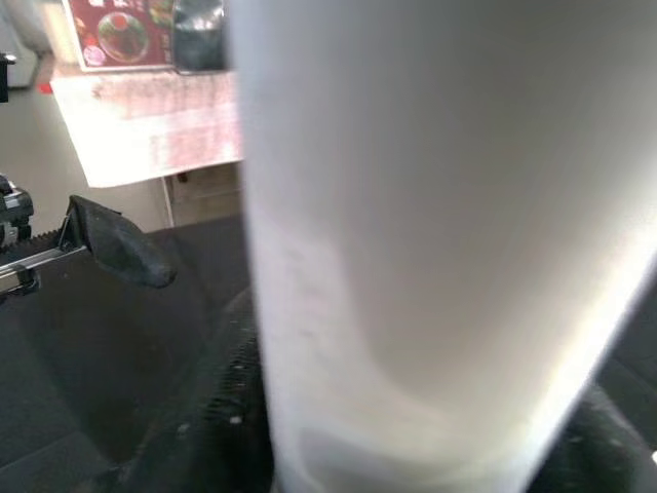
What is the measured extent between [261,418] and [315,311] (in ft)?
0.065

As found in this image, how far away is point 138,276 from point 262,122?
0.170 metres

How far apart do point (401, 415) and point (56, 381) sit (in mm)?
271

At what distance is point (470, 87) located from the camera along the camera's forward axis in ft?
0.150

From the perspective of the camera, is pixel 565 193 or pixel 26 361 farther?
pixel 26 361

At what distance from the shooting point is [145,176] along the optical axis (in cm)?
64.3

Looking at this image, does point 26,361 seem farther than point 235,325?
Yes

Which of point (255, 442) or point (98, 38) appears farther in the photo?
point (98, 38)

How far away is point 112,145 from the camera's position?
1.965 feet

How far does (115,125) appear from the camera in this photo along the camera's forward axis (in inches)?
23.16

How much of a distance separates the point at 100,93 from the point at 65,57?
61mm

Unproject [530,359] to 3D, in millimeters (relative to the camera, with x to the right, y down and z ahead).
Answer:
(28, 17, 59)

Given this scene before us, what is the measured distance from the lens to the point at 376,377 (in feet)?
0.203

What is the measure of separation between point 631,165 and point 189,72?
0.643 m

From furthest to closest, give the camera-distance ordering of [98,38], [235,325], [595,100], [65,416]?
[98,38] → [65,416] → [235,325] → [595,100]

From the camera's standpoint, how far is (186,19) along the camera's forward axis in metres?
0.560

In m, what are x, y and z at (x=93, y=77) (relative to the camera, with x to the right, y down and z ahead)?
(-0.311, -0.217, 0.549)

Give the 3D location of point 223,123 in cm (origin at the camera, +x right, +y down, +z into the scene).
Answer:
(-16.7, -18.7, 66.0)

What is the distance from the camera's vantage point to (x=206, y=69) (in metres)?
0.598

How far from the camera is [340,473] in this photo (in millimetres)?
65

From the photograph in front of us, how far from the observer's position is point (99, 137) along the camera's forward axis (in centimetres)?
58.6

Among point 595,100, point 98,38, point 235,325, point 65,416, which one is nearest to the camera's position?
point 595,100
